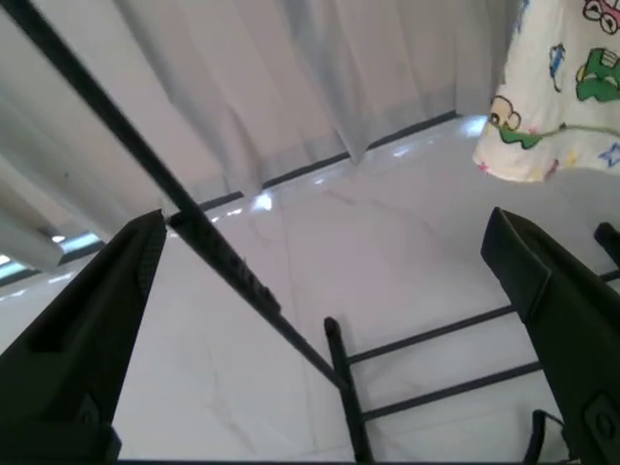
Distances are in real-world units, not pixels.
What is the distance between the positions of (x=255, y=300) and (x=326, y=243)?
70.1 centimetres

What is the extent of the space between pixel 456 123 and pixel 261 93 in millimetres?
645

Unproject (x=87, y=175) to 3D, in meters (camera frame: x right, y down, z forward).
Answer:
(-0.734, -0.190, 1.340)

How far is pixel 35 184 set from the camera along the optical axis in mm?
1222

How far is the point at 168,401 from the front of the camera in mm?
1183

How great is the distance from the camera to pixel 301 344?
2.515 ft

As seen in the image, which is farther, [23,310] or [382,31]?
[23,310]

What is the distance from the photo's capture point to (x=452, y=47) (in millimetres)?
1261

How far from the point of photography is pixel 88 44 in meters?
1.046

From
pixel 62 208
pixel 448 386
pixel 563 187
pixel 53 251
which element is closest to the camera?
pixel 448 386

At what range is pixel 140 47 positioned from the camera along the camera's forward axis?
42.16 inches

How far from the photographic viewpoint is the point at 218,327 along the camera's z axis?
1267mm

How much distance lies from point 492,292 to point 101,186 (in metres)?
1.252

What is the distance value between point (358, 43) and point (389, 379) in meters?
0.928

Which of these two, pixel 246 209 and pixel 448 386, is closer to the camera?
pixel 448 386

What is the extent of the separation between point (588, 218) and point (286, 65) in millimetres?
906

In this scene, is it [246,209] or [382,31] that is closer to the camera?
[382,31]

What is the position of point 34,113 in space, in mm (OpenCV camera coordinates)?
(-782, -339, 1141)

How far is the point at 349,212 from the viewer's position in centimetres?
134.9

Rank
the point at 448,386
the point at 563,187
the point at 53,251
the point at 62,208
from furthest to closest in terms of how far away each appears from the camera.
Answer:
1. the point at 53,251
2. the point at 62,208
3. the point at 563,187
4. the point at 448,386

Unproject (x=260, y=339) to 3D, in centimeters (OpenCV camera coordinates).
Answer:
(-14.4, 30.7, 119.9)

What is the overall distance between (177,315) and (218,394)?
1.059ft

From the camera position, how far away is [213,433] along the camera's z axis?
3.550 feet
